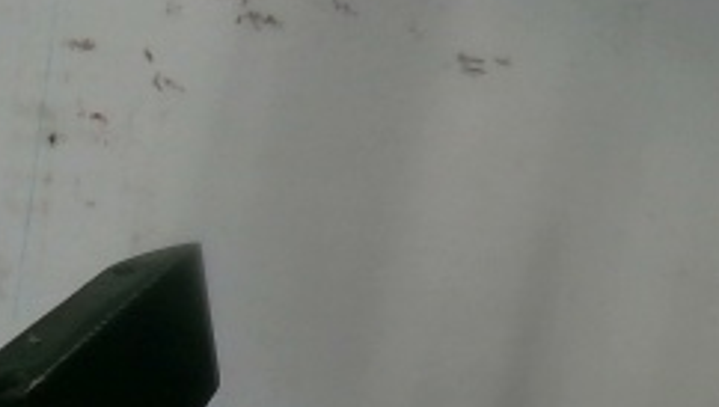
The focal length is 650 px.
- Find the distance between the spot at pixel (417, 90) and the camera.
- 20.3 cm
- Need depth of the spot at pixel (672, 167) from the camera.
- 18.7 cm
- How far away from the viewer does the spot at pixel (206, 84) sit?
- 21.6 cm
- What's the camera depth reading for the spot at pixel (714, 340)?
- 18.2 cm
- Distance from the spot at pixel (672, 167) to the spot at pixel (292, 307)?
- 12.6 cm
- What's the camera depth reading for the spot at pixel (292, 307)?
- 20.7 cm
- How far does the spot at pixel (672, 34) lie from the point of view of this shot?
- 19.0 cm
